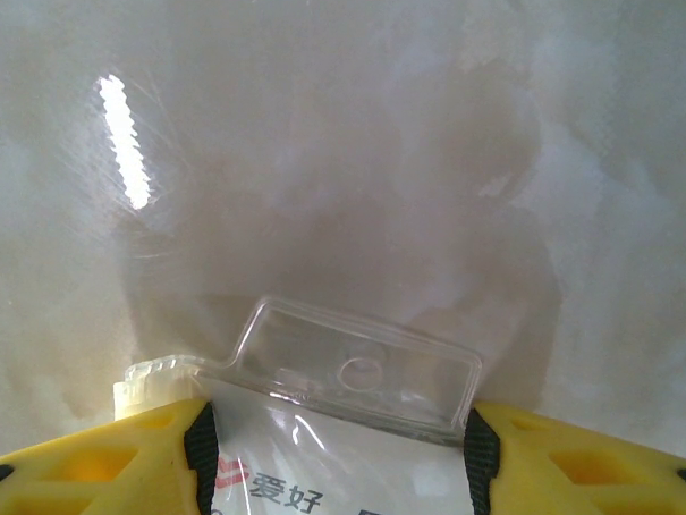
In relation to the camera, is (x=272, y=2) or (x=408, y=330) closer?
(x=272, y=2)

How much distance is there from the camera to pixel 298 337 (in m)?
0.087

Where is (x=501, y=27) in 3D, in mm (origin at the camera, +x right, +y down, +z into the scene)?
(23, -34, 66)

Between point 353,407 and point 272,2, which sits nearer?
point 272,2

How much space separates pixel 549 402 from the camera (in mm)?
93

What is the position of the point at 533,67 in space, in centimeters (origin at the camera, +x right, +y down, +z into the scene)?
(2.9, -2.9, 6.8)

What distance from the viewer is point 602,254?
0.261 feet

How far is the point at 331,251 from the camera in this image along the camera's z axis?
0.080 meters

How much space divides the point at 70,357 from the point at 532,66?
10.1 centimetres

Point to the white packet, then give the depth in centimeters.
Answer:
(324, 482), 9.4 centimeters

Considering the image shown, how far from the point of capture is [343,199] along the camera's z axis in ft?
0.250

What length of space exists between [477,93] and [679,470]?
63 mm

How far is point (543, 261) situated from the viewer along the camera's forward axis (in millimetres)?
80

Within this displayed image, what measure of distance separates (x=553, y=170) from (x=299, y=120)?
43 millimetres

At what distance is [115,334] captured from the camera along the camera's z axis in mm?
88

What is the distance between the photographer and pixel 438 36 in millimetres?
66

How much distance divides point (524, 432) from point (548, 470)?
0.012m
